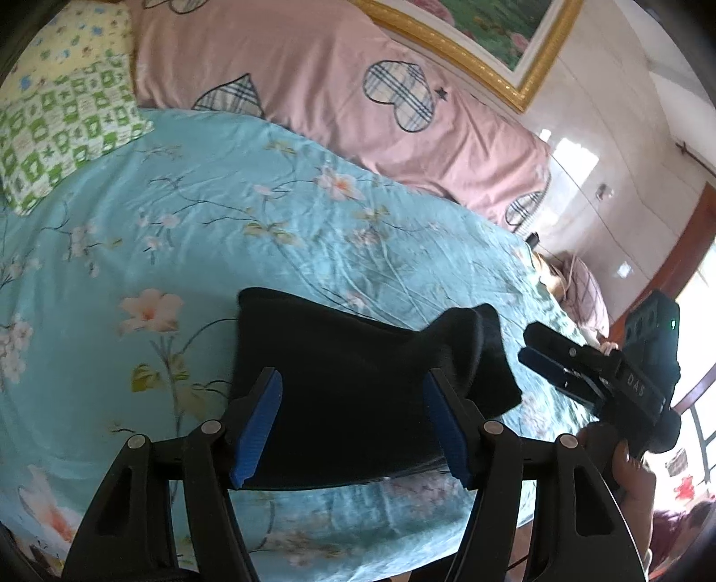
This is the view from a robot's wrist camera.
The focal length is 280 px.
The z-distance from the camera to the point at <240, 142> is 0.459 m.
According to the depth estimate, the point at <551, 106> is 0.691 m from the camera.
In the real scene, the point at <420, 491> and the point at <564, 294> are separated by 1.613 m, point to point.
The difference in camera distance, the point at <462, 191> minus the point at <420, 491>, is 0.526 m.
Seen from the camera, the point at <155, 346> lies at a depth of 0.187 m.
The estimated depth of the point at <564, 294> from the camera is 1.270 m.
